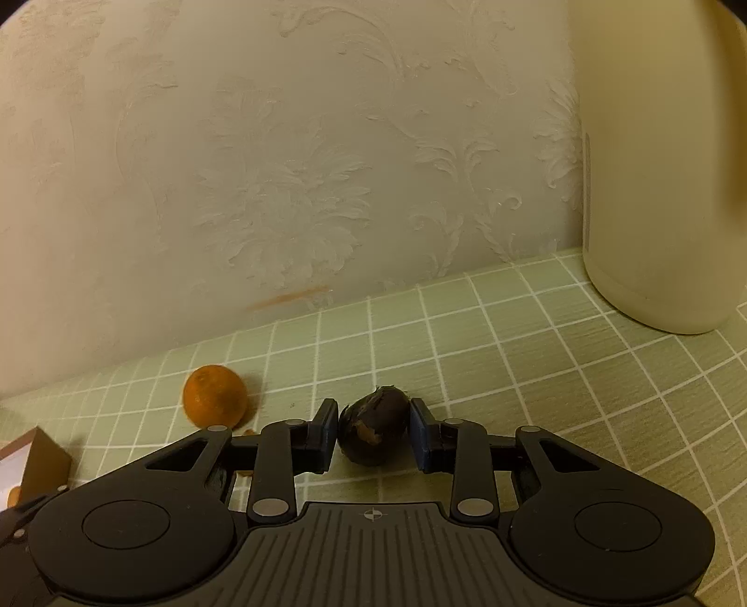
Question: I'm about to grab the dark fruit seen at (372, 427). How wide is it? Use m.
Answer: 0.025 metres

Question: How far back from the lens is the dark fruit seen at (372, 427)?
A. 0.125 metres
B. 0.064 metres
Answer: A. 0.125 metres

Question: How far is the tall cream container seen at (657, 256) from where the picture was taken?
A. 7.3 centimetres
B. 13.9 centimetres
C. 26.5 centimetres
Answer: B. 13.9 centimetres

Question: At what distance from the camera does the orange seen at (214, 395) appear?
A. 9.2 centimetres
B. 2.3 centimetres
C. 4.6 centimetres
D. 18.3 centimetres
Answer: D. 18.3 centimetres

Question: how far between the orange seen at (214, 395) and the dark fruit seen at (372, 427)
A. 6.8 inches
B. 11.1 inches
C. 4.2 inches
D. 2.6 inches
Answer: C. 4.2 inches

